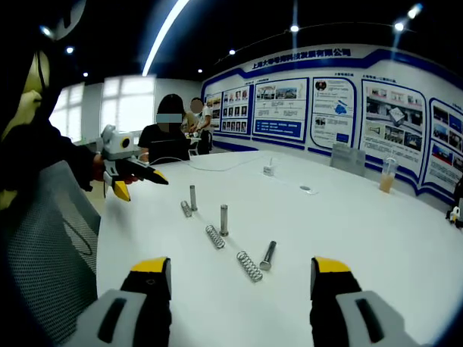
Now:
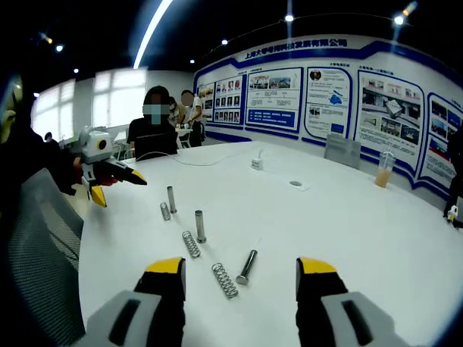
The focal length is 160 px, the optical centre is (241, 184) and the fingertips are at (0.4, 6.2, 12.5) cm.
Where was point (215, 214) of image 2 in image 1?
[234, 213]
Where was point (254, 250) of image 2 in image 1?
[274, 241]
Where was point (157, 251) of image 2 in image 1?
[179, 244]
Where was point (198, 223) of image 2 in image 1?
[222, 218]
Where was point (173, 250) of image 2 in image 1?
[195, 243]
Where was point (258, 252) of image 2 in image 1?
[276, 243]
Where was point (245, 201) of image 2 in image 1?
[261, 202]
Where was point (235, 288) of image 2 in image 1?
[260, 272]
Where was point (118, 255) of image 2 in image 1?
[138, 249]
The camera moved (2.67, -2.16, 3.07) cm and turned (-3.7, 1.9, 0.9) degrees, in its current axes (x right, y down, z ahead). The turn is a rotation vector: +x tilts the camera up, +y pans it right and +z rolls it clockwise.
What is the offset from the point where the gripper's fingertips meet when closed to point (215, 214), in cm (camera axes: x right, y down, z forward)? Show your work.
In image 1: (234, 213)
Lens distortion: small
With the camera's turn undone = (234, 213) rotated by (3.7, -1.9, -0.9) degrees = (229, 203)
Parallax in x = 229 - 215 = 14 px
Pixels from centre = 229 - 241 = -12 px
Depth = (focal length * move right - pixels from centre * move ahead) / parallax = (160 * 2.67 - (-12) * 3.07) / 14 = (427.2 - (-36.84)) / 14 = 464.04 / 14 = 33.1 cm
Right of the camera: about -5.4 cm
Down from the camera: about 6.4 cm
Offset = (right, down, depth) - fingertips = (-5.4, 6.4, 33.1) - (0.4, 6.2, 12.5) = (-5.8, 0.2, 20.6) cm
Between the fingers? no
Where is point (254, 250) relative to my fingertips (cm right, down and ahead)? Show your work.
In image 1: (274, 241)
Lens distortion: small
With the camera's turn undone = (274, 241) rotated by (3.7, -1.9, -0.9) degrees = (269, 229)
Parallax in y = 229 - 250 = -21 px
Pixels from centre = 229 - 184 = 45 px
Depth = (focal length * move down - pixels from centre * move ahead) / parallax = (160 * (-2.16) - 45 * 3.07) / (-21) = (-345.6 - 138.15) / (-21) = -483.75 / (-21) = 23.0 cm
Right of the camera: about 2.1 cm
Down from the camera: about 10.1 cm
Offset = (right, down, depth) - fingertips = (2.1, 10.1, 23.0) - (0.4, 6.2, 12.5) = (1.7, 3.9, 10.5) cm
Between the fingers? no
